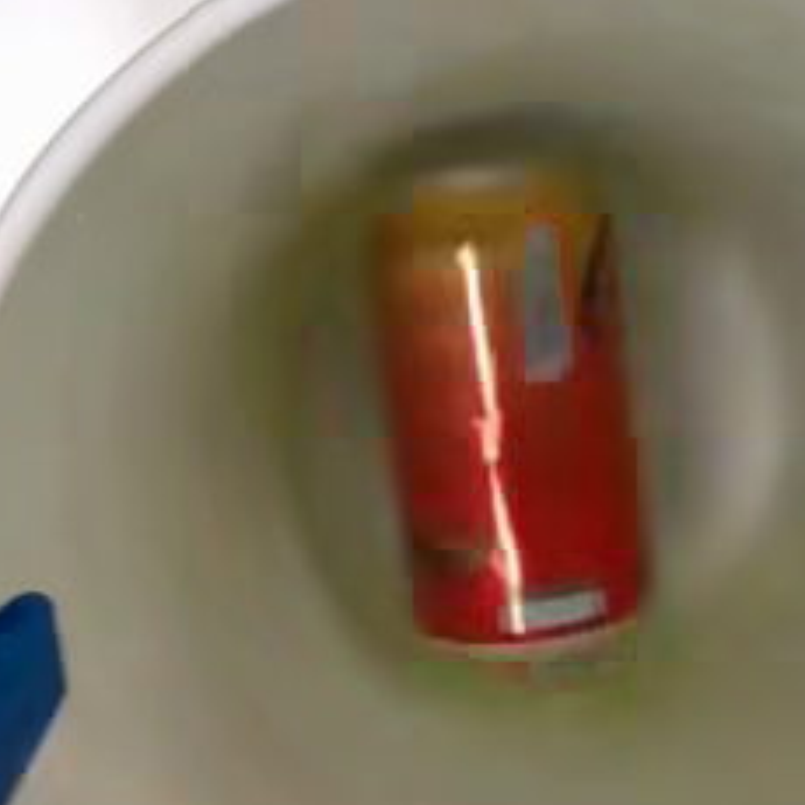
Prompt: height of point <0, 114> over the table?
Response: ~0.0 cm.

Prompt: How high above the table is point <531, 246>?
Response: ~11.2 cm.

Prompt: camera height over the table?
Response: ~44.4 cm.

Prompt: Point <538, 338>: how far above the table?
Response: ~11.1 cm.

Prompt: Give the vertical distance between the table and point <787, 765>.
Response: ~14.1 cm.

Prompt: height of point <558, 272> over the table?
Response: ~11.0 cm.

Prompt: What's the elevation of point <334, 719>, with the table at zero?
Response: ~10.6 cm.

